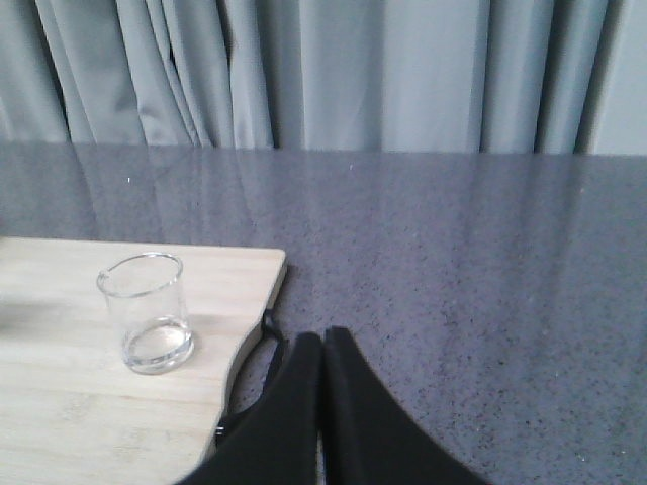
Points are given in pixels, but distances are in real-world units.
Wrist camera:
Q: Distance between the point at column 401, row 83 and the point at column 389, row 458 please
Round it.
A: 0.66 meters
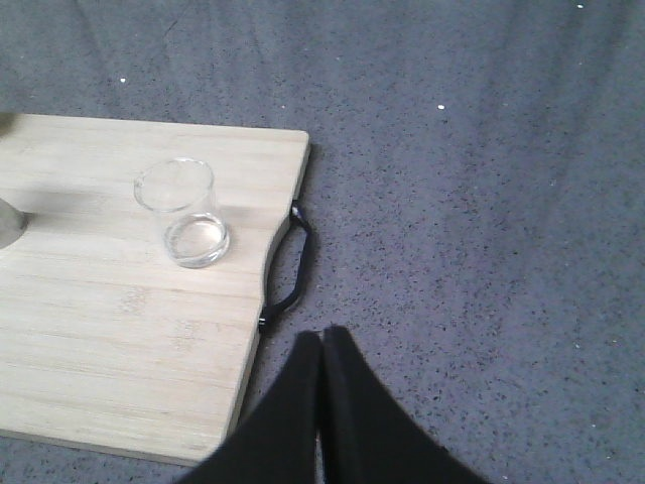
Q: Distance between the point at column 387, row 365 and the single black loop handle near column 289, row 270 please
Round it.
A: 0.10 meters
